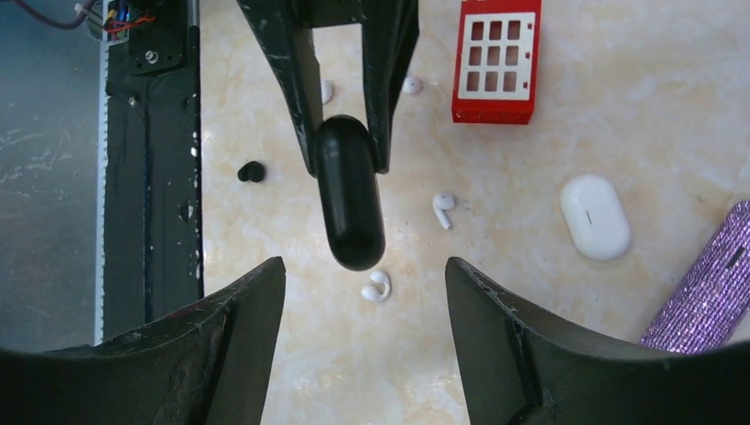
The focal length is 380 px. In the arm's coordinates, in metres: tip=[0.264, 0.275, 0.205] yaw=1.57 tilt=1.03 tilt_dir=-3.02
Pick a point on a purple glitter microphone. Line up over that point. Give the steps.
Purple glitter microphone: pixel (693, 325)
Spot straight below the gripper: (369, 268)
Error right in the image ≈ 0.190 m
Error up in the image ≈ -0.036 m
Image right, in the arm's axes = (cos(yaw), sin(yaw)) = (cos(1.57), sin(1.57)) = (0.001, 1.000)
Image up, in the arm's axes = (-sin(yaw), cos(yaw)) = (-1.000, 0.001)
Move = error right × image right + error up × image up = 0.190 × (0.001, 1.000) + (-0.036) × (-1.000, 0.001) = (0.036, 0.190) m
Goal = tip + move = (0.264, 0.275) + (0.036, 0.190) = (0.300, 0.465) m
Length of the move = √(0.036² + 0.190²) = 0.193 m
Lined up to begin with (within 0.02 m)? 0.193 ≥ 0.02, so no
